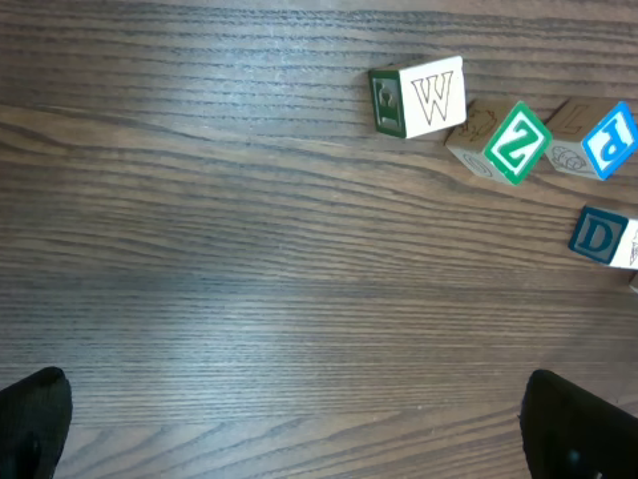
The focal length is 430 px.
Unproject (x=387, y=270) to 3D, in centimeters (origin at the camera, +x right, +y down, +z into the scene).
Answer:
(3.8, 1.8, 24.8)

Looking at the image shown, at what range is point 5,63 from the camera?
15.7 centimetres

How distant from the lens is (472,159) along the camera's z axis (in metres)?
0.222

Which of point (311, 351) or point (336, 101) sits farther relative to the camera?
point (311, 351)

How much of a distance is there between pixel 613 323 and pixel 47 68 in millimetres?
386

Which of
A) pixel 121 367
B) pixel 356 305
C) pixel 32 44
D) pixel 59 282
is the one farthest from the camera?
pixel 356 305

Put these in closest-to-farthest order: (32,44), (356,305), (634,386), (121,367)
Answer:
(32,44)
(121,367)
(356,305)
(634,386)

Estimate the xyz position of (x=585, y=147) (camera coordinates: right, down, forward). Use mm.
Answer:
(134, -47, 226)

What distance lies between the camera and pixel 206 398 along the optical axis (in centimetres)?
23.6

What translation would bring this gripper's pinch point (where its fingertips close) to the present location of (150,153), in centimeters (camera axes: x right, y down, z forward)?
(-6.7, -7.2, 9.1)

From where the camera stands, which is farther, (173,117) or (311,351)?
(311,351)

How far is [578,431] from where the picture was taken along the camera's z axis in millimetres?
78

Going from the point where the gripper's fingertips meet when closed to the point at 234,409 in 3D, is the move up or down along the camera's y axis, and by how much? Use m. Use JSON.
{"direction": "down", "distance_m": 0.063}

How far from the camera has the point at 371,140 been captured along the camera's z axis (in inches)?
8.61

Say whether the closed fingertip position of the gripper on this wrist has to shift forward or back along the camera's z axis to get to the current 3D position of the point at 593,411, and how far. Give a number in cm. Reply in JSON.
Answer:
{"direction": "back", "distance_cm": 1.9}

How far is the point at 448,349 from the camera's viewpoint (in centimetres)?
28.4

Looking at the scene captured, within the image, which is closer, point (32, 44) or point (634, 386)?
point (32, 44)

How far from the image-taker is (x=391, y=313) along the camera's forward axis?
259 millimetres

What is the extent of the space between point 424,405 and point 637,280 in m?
0.176

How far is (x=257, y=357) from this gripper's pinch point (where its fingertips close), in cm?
14.9

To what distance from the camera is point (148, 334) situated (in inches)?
8.37

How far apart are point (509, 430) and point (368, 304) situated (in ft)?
0.579

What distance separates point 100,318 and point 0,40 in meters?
0.124

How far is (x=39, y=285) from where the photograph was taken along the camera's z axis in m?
0.187

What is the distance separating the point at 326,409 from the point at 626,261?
0.652 ft

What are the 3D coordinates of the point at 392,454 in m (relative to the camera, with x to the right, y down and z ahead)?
(0.050, 0.148, 0.300)

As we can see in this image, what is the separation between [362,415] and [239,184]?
0.561 feet
